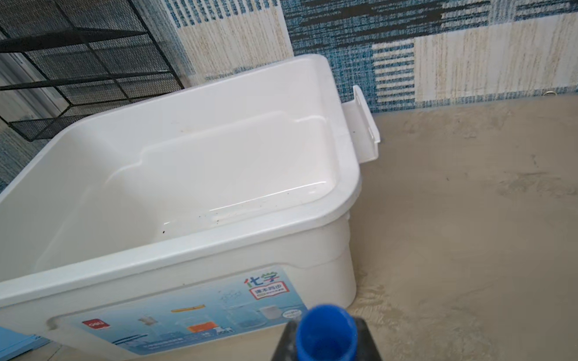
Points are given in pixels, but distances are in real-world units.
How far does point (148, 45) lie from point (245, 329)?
0.527 meters

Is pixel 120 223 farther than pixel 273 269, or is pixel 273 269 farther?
pixel 120 223

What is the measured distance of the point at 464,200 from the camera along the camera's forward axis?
34.3 centimetres

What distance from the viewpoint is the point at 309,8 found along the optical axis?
480mm

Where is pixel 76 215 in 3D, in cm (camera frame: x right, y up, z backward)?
(-23.2, -3.6, -36.2)

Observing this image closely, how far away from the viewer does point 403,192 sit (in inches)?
15.02

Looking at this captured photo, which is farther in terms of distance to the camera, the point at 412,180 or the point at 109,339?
the point at 412,180

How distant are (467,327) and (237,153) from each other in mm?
319

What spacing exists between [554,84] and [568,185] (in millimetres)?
224

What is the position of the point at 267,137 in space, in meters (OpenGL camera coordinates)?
(-0.025, 0.054, -0.392)

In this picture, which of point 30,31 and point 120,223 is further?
point 30,31

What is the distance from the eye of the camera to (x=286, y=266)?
226 mm

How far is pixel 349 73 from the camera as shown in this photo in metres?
0.529

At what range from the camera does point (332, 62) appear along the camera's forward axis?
525 mm

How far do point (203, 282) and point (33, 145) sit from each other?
2.550 ft

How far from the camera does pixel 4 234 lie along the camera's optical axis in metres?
0.295

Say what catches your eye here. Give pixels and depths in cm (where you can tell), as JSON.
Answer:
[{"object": "held tube", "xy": [326, 356]}, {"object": "white box", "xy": [138, 259], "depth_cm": 19.3}]

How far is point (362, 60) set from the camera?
0.508 m
